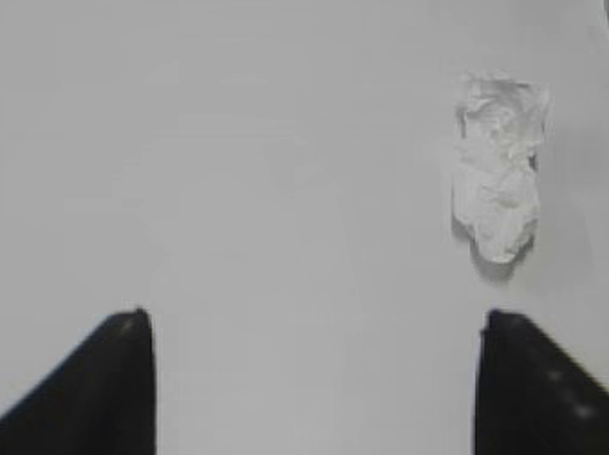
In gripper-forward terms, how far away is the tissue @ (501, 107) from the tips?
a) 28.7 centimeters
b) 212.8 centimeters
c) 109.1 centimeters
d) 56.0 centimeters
a)
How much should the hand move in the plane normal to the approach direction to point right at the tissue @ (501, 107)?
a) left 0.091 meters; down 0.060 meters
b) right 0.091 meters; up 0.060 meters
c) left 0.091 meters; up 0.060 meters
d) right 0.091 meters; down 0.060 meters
d)
